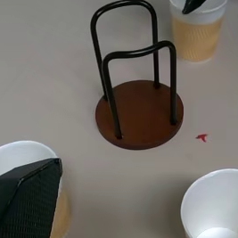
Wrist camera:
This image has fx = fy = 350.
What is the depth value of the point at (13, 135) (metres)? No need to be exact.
Maybe 0.42 m.
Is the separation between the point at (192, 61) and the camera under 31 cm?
no
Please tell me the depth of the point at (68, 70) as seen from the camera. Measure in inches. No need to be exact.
Depth: 19 in.
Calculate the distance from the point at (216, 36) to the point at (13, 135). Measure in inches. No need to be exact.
About 11 in, straight-line.
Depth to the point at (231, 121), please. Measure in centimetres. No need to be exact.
Somewhere near 39 cm.
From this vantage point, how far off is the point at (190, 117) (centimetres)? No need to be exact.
Around 40 cm.
